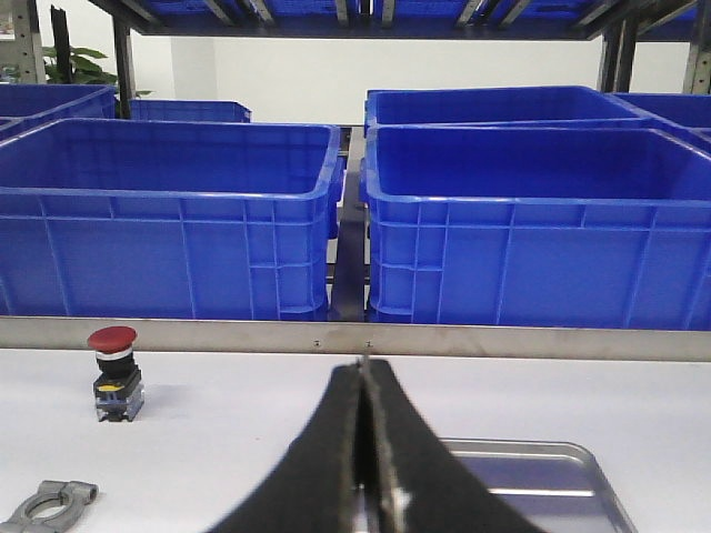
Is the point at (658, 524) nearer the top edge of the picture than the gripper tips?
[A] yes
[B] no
B

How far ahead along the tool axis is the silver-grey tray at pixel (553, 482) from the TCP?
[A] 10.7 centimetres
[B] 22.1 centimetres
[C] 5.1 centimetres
B

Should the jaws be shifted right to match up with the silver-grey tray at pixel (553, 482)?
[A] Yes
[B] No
A

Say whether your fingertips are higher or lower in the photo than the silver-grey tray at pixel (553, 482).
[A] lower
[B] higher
B

